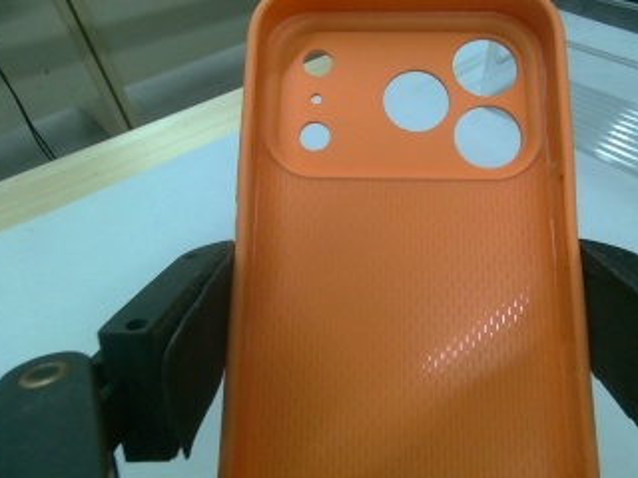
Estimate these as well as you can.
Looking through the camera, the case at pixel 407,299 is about 9 centimetres away.
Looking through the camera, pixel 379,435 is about 8 centimetres away.
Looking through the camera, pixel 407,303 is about 9 centimetres away.
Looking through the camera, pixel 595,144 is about 31 centimetres away.
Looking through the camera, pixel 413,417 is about 8 centimetres away.
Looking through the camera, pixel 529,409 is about 8 centimetres away.
